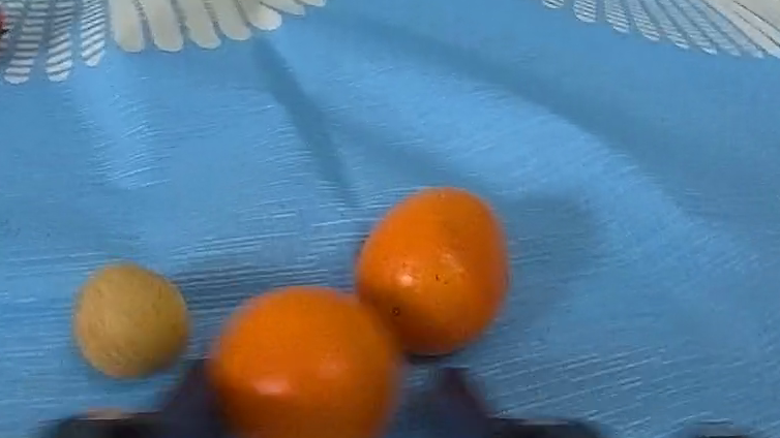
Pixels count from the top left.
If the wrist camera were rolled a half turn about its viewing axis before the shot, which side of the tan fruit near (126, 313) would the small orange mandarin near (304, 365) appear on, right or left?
left

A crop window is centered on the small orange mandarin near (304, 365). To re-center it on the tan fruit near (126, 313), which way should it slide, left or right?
left

